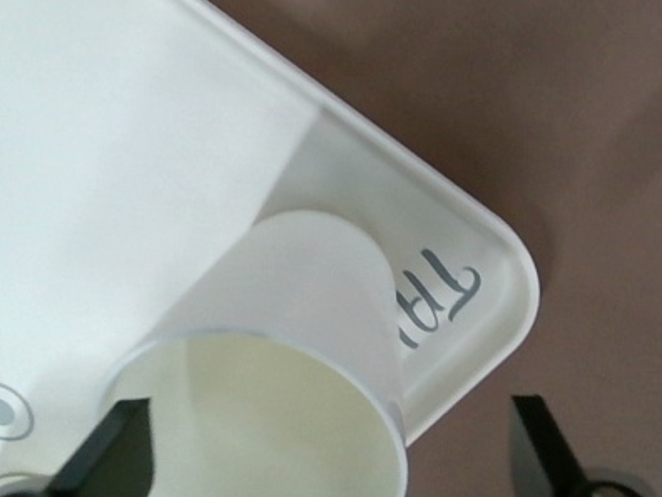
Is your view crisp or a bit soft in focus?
A bit soft and blurry.
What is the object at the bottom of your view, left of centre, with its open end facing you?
It looks like a plain white cup.
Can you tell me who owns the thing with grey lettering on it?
No, I can't tell from the photo.
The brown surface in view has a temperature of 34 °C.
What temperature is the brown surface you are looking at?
The brown surface is at 34 °C.
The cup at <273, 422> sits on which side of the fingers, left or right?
left
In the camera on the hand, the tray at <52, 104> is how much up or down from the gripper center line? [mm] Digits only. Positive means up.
77
